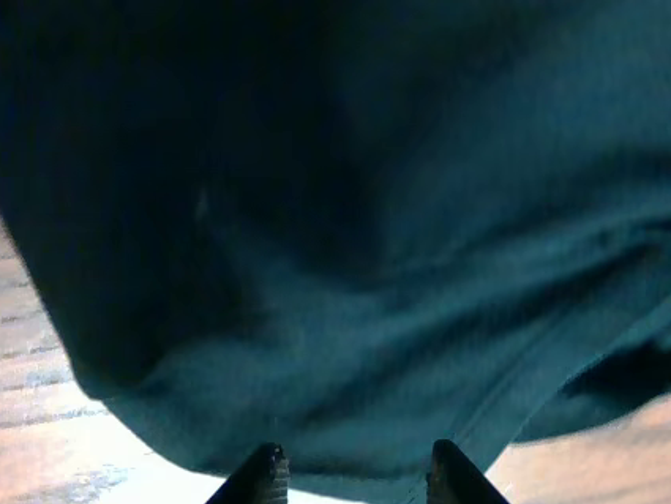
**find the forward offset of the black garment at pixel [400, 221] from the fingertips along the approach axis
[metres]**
0.036 m.

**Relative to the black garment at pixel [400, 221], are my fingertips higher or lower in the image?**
Lower.

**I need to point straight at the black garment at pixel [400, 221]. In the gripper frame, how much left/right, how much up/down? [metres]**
0.012 m right, 0.035 m up.

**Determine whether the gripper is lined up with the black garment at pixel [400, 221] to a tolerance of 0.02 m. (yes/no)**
No.

